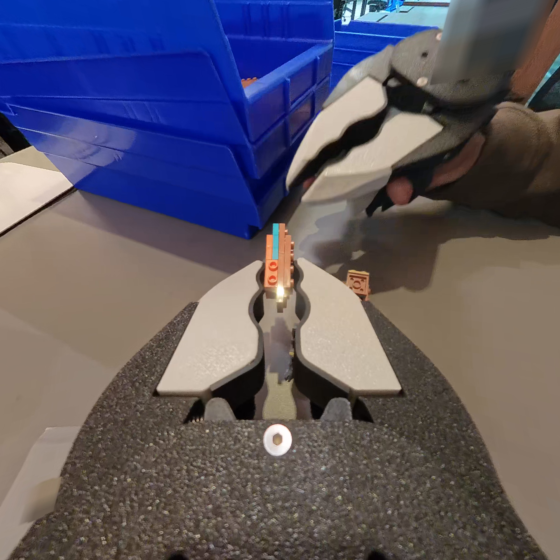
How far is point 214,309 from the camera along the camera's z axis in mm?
91

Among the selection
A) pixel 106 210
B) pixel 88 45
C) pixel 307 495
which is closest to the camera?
pixel 307 495

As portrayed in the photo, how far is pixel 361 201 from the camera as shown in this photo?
0.179 metres

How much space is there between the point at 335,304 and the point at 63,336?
22.1cm

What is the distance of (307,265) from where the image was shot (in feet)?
0.387

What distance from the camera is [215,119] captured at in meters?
0.157

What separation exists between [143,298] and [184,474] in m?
0.197

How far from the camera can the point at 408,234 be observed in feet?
0.840

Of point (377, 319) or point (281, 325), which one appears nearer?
point (377, 319)

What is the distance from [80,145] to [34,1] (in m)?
0.108

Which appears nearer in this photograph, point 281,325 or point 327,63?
point 281,325

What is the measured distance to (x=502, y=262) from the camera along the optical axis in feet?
0.754

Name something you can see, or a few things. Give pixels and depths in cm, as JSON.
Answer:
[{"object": "blue bins", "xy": [151, 121], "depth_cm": 17.9}]

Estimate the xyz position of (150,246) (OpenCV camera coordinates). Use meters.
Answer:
(-0.138, -0.036, 0.250)

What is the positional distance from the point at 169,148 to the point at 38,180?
0.280m

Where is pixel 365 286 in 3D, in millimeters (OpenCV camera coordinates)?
(65, 5, 178)

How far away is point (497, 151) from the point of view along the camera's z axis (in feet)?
0.656

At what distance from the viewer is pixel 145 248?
0.815 feet
